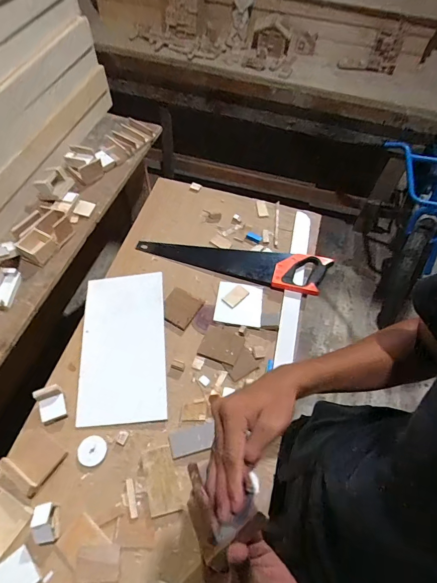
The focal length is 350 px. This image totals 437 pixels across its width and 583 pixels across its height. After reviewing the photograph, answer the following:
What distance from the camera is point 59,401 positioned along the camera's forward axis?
29.15 inches

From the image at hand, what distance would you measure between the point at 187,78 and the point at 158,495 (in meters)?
1.641

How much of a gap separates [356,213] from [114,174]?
5.041 feet

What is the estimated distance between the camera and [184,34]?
1.809 metres

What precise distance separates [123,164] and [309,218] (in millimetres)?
602

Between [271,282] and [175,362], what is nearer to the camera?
[175,362]

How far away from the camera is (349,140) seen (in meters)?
1.525

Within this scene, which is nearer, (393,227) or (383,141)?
(383,141)

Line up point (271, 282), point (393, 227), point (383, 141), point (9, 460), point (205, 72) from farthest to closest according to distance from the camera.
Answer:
point (393, 227) > point (205, 72) > point (383, 141) > point (271, 282) > point (9, 460)

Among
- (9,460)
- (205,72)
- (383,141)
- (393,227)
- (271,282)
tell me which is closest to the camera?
(9,460)

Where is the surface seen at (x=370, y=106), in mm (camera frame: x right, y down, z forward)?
(607, -738, 1404)

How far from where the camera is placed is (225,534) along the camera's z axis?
1.082ft

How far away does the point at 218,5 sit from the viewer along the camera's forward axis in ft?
5.818

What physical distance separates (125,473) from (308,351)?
1089mm

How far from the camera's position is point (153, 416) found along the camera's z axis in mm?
745

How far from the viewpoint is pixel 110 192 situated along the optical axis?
110.6 centimetres

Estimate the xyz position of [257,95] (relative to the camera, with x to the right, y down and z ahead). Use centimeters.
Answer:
(17.6, -87.3, 156.8)

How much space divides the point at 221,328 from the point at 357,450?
1.459 ft

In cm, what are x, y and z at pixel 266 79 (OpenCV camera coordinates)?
(21.8, -95.1, 157.7)

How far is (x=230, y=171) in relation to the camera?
2.021 metres

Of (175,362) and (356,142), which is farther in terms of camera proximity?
(356,142)

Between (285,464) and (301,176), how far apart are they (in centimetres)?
170.0

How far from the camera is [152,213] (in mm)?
1034
